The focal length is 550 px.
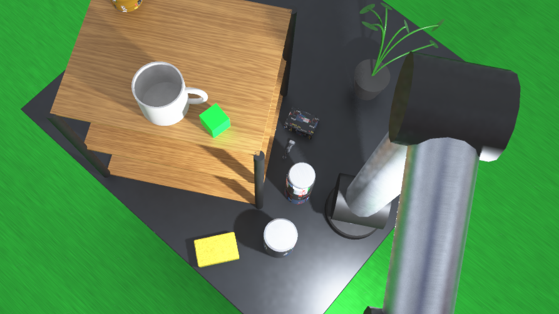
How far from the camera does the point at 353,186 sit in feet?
3.510

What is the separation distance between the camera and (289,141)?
136.7 cm

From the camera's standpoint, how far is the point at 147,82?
0.968 meters

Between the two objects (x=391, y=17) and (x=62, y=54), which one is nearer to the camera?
(x=391, y=17)

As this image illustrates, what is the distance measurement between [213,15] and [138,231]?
3.854 ft

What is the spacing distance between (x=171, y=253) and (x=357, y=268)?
2.994ft

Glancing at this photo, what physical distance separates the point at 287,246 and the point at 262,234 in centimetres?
13.0

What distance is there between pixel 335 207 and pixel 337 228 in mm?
111

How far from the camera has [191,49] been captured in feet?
3.347

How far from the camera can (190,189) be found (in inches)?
52.14

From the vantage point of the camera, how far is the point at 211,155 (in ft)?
3.791

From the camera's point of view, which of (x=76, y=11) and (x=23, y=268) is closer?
(x=23, y=268)

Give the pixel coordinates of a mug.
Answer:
[162, 91]

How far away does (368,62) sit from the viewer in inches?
53.72

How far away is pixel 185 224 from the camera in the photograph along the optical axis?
1.303 m

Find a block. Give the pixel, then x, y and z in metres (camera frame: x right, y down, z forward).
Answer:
[215, 120], at (-0.110, -0.063, 0.938)

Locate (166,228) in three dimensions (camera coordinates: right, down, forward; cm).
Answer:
(-26.8, 17.0, 129.8)

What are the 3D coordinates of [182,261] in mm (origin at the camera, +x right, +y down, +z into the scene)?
(-351, 377, 1983)

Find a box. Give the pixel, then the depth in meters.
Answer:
(302, 122), 1.365 meters

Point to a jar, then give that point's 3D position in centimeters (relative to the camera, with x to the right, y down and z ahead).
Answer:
(299, 182), at (4.3, 5.6, 118.8)

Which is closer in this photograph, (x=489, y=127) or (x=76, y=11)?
(x=489, y=127)
